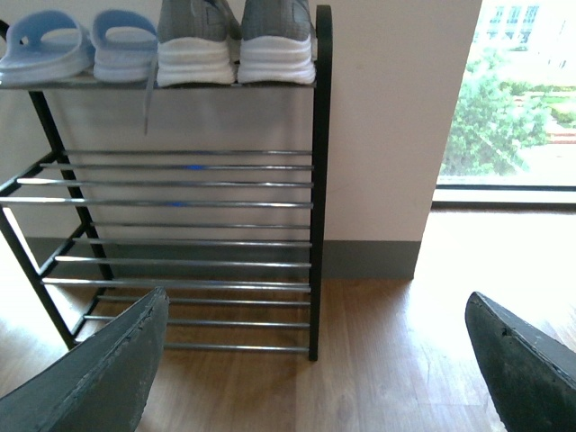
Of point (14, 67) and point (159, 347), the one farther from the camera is point (14, 67).
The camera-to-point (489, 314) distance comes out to 9 cm.
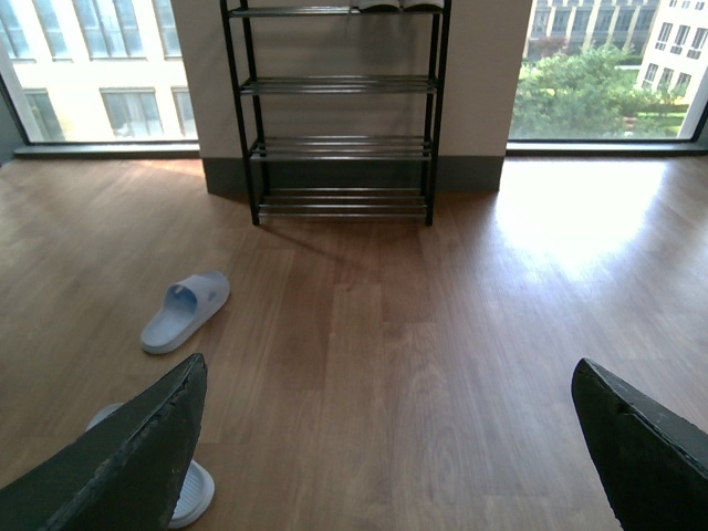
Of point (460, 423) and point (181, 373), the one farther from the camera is point (460, 423).
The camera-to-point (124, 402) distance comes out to 71 cm.
